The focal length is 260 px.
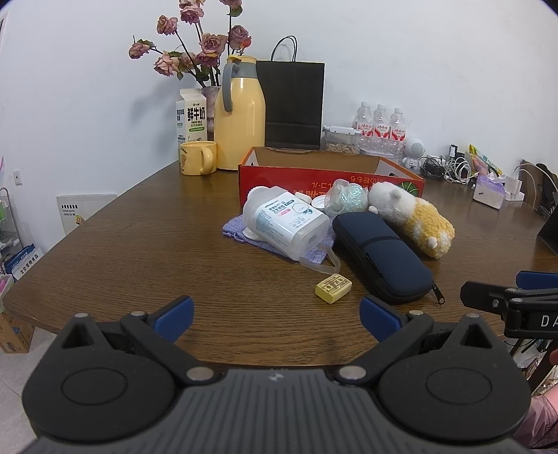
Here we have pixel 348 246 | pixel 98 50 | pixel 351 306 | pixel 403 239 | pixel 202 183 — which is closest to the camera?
pixel 351 306

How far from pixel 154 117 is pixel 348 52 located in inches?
29.11

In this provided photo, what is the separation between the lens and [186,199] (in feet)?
1.505

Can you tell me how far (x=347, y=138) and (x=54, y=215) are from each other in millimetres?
1425

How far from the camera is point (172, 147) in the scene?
0.879m

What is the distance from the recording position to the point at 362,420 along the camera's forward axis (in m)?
0.043

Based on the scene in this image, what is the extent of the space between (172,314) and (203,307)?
109 millimetres

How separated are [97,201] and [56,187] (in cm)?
30.6

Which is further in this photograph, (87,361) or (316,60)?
(316,60)

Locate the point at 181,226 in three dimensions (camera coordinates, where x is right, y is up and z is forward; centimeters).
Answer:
(-13.9, 1.0, 36.0)

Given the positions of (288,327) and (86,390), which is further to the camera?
(288,327)

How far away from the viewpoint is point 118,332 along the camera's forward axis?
80 millimetres

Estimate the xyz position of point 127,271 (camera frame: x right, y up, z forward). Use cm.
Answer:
(-16.9, -4.2, 25.5)

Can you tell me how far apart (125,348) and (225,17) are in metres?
0.997

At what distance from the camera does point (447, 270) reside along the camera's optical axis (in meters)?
0.281

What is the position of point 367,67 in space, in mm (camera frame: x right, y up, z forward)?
(313, 581, 737)

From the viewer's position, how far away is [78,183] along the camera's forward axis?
0.931 meters

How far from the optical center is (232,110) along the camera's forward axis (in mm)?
584

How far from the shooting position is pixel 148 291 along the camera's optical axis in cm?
22.9

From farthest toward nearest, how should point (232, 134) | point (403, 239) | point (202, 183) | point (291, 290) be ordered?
point (232, 134), point (202, 183), point (403, 239), point (291, 290)

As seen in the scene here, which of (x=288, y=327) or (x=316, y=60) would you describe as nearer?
(x=288, y=327)

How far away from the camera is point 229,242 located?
324mm

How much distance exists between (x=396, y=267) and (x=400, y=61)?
2.864 ft
